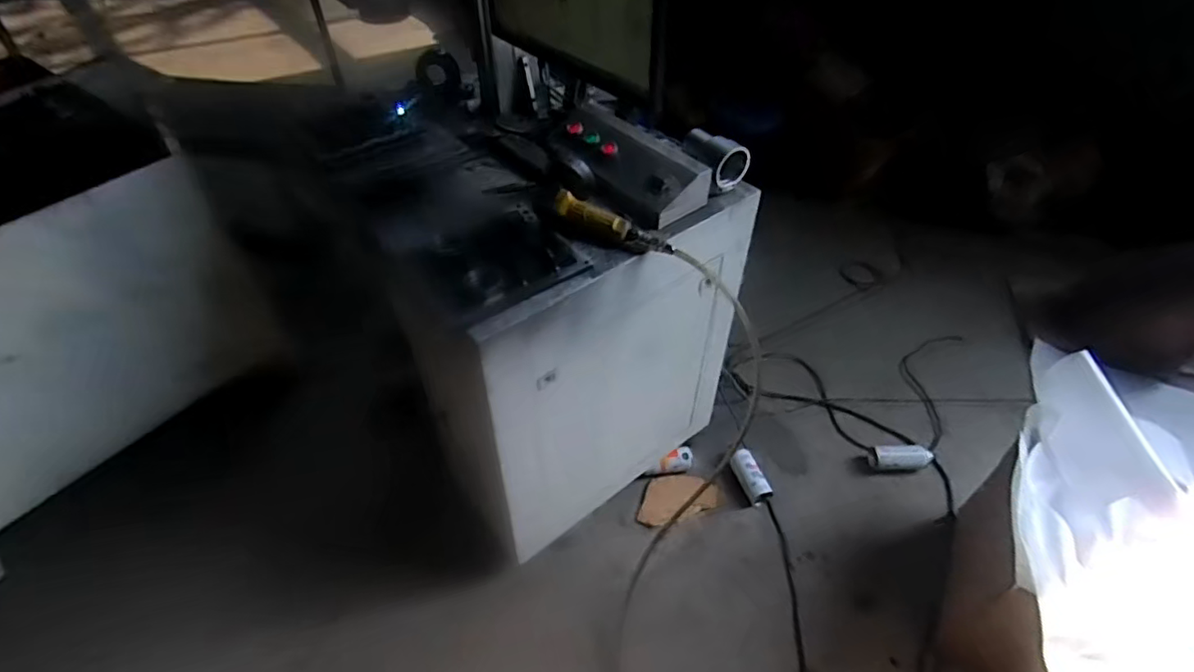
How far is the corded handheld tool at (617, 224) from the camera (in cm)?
96.0
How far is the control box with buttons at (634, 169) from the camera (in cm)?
108.1
